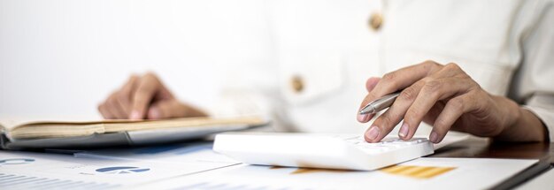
Of the silver pen at (x=380, y=103) and the point at (x=469, y=30), the camera is closer to the silver pen at (x=380, y=103).
Of the point at (x=523, y=84) and the point at (x=322, y=153), the camera is closer to the point at (x=322, y=153).
Of the point at (x=537, y=87) and the white calculator at (x=319, y=150), the camera is closer to the white calculator at (x=319, y=150).
Straight-line distance, the silver pen at (x=380, y=103) to the white calculator at (x=319, y=150): 11.8 cm.
The point at (x=523, y=84) and the point at (x=537, y=87) are 4.7 cm apart.
